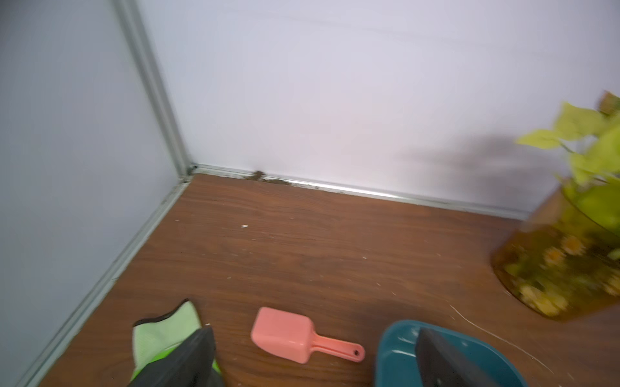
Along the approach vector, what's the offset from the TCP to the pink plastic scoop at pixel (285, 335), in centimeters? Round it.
Roughly 12 centimeters.
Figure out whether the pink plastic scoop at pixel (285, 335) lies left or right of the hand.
For the pink plastic scoop at pixel (285, 335), it's left.
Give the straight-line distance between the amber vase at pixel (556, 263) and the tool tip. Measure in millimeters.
Something like 436 millimeters.
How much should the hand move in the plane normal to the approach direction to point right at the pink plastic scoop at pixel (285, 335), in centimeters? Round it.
To line the gripper up with the pink plastic scoop at pixel (285, 335) in its own frame, it should move 3 centimeters left and 17 centimeters down.
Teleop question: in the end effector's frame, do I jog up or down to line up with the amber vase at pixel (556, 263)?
In the gripper's own frame, the vertical direction toward the amber vase at pixel (556, 263) is down.
